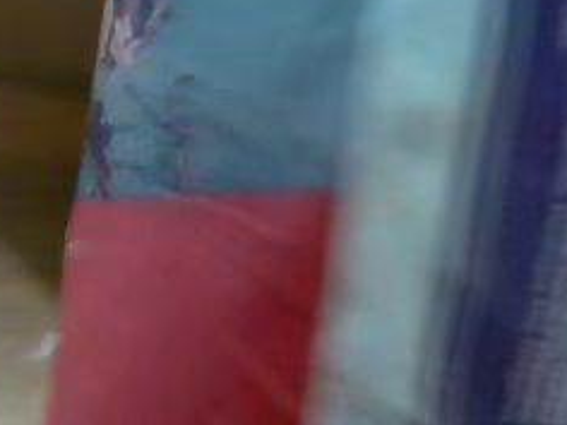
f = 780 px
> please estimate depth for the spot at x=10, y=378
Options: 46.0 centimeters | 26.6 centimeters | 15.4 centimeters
15.4 centimeters
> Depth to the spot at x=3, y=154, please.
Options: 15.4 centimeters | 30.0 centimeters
15.4 centimeters
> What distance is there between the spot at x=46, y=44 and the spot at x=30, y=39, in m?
0.003 meters
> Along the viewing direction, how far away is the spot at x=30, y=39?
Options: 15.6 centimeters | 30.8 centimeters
15.6 centimeters
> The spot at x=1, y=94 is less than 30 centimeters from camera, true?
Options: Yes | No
Yes
